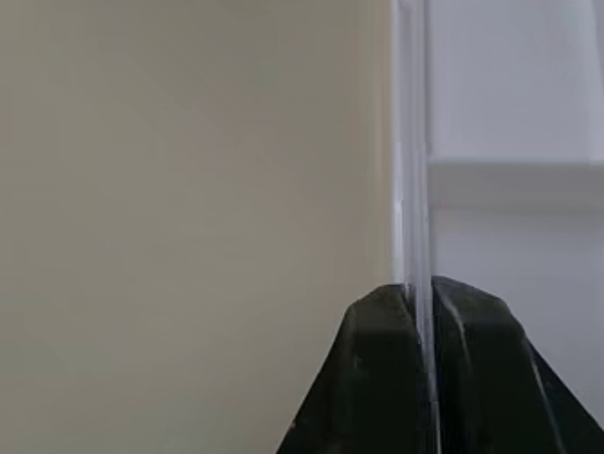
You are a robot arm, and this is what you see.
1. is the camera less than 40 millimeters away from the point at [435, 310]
nope
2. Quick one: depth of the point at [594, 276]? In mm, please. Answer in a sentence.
Looking through the camera, the point at [594, 276] is about 107 millimeters away.
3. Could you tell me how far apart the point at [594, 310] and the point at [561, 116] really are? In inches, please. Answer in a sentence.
The real-world distance between the point at [594, 310] and the point at [561, 116] is approximately 1.3 inches.
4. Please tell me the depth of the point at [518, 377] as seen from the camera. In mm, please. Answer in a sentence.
The distance from the camera to the point at [518, 377] is 69 millimeters.
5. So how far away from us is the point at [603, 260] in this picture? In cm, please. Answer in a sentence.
The distance from the camera to the point at [603, 260] is 10.8 centimeters.
